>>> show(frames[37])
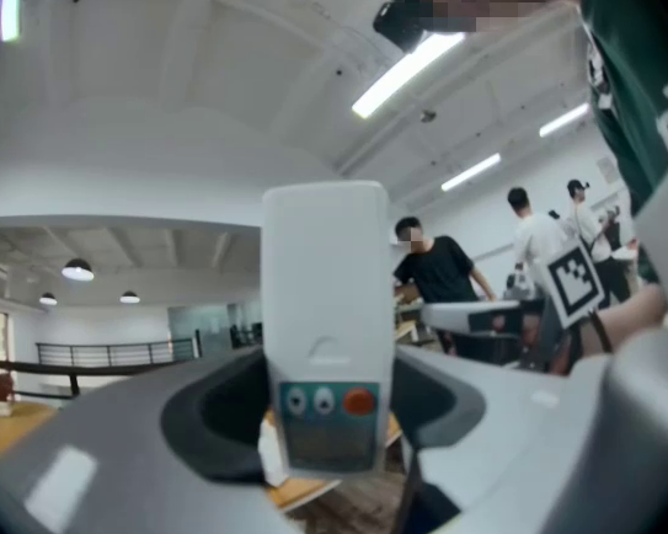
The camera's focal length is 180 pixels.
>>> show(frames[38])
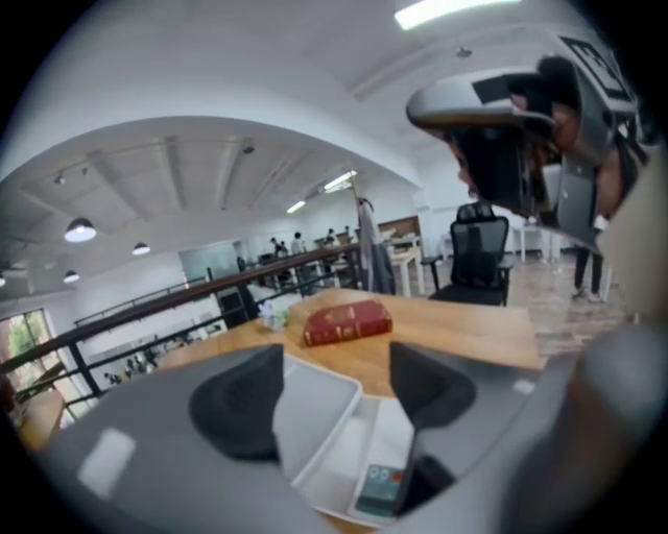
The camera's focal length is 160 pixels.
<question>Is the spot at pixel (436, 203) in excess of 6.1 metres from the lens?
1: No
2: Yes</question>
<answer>1</answer>
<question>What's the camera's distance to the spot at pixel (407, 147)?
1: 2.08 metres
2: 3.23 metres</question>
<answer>2</answer>
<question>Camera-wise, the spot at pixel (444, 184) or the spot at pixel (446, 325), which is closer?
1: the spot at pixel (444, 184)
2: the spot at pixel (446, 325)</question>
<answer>2</answer>
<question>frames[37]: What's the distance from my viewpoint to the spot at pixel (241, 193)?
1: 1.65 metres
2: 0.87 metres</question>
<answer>1</answer>
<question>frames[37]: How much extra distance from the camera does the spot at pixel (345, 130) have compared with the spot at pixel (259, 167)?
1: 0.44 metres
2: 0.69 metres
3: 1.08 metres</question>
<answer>1</answer>
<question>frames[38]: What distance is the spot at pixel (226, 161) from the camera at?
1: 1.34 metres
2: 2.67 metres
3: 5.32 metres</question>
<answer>2</answer>
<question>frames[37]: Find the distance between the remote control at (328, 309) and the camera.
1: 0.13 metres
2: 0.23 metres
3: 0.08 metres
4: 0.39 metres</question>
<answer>3</answer>
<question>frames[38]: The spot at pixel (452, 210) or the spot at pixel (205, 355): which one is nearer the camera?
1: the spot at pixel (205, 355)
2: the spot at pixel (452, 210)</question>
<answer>1</answer>
